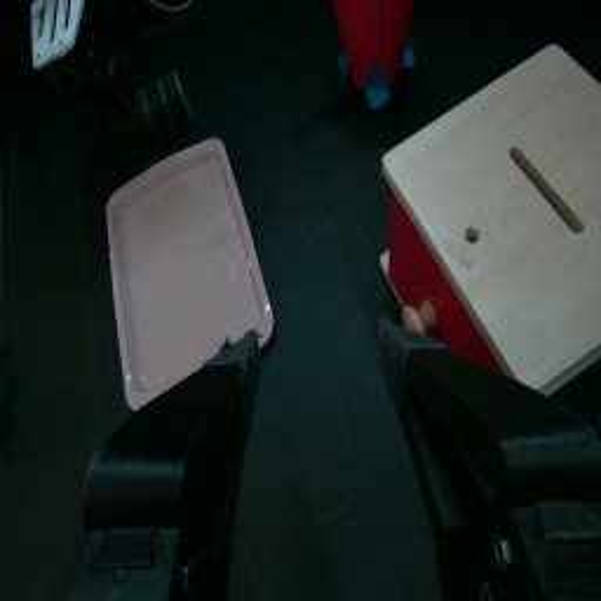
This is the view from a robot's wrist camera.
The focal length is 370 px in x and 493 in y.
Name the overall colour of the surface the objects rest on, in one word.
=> Black
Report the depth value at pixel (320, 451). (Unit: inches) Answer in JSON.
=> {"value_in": 12.1}
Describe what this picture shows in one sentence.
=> Two black gripper fingers reach over a dark surface with a pale pink tray on the left, a red box with a slotted light wooden top on the right, and a few partly visible objects at the top.
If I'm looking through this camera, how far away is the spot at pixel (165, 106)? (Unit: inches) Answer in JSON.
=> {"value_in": 17.5}
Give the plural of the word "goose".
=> Geese
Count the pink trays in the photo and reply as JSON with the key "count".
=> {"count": 1}
